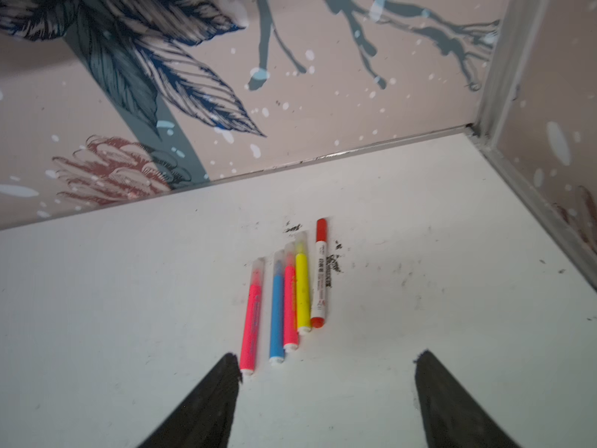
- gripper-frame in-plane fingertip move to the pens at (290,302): Left by 4.5 centimetres; down by 13.4 centimetres
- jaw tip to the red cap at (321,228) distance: 27.8 centimetres
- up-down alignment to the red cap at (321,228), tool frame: Down by 8.9 centimetres
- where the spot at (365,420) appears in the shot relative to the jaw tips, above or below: Below
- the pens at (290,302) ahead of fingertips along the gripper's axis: 16.9 centimetres
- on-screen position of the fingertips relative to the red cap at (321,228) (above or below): Below
